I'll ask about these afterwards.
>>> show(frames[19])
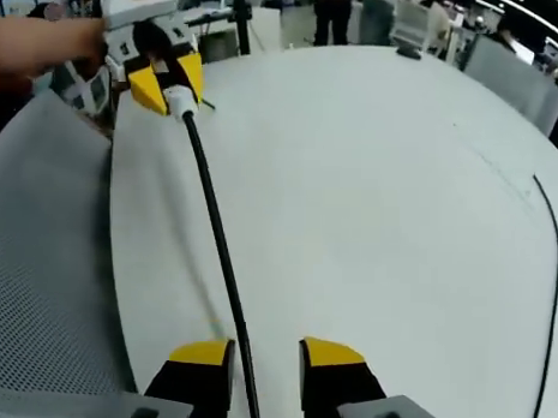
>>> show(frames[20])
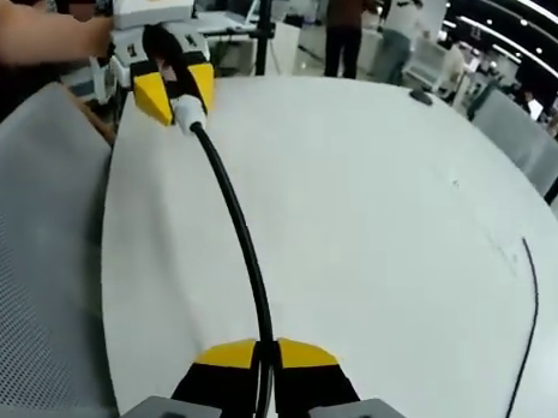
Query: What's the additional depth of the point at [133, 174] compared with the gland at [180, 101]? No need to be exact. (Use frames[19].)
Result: Just about 6 inches.
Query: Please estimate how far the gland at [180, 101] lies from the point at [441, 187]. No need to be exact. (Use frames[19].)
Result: approx 13 inches
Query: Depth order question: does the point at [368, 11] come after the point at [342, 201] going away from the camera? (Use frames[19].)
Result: Yes
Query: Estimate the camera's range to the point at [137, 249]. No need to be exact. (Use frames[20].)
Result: Its depth is about 9 inches.
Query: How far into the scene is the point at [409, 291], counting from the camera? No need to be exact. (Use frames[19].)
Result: I'd estimate 8 inches.
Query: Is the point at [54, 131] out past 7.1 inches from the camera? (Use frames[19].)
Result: Yes
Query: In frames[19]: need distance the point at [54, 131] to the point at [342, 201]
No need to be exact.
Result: Roughly 16 inches.
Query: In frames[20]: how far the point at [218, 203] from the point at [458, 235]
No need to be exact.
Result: About 14 inches, straight-line.
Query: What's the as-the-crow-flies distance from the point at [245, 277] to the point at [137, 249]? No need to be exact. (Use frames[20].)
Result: Straight line: 5 inches.
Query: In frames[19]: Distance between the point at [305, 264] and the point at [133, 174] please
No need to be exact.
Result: Just about 10 inches.
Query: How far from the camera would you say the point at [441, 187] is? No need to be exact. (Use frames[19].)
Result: 11 inches, roughly.
